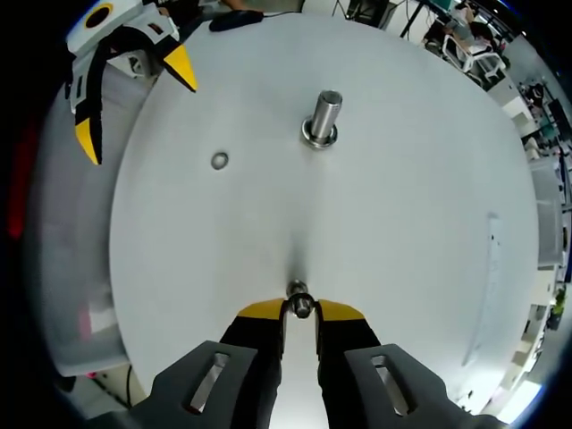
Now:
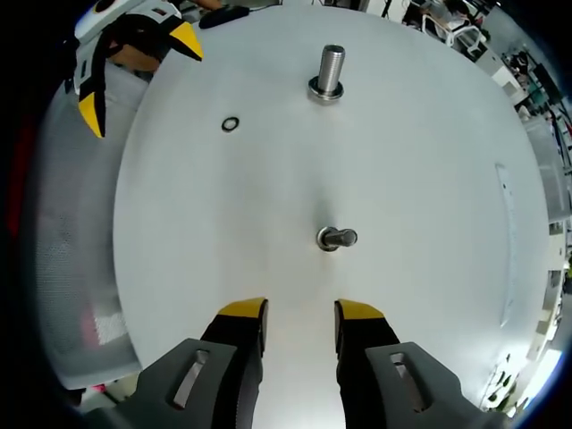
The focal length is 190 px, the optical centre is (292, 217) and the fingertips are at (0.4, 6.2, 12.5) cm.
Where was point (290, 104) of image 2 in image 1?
[281, 146]
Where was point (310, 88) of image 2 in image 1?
[303, 132]
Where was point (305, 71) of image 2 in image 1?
[303, 107]
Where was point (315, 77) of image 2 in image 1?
[309, 121]
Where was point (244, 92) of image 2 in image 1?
[238, 125]
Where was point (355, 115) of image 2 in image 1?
[347, 162]
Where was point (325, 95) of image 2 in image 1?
[317, 142]
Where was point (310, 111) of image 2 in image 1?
[301, 157]
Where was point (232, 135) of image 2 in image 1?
[220, 174]
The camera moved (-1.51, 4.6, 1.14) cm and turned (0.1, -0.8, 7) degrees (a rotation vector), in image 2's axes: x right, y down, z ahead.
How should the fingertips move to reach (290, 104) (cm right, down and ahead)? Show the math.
In image 1: (281, 146)
Lens distortion: too large to triangulate
Estimated depth ≈ 16.9 cm
Right of the camera ≈ -0.2 cm
Down from the camera ≈ -11.6 cm
Offset = (right, down, depth) − fingertips = (-0.2, -11.6, 16.9) − (0.4, 6.2, 12.5) = (-0.6, -17.8, 4.4) cm
Between the fingers? no
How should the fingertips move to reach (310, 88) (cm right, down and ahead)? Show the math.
In image 1: (303, 132)
Lens distortion: too large to triangulate
Estimated depth ≈ 15.6 cm
Right of the camera ≈ 1.8 cm
Down from the camera ≈ -12.7 cm
Offset = (right, down, depth) − fingertips = (1.8, -12.7, 15.6) − (0.4, 6.2, 12.5) = (1.4, -18.9, 3.1) cm
Between the fingers? no
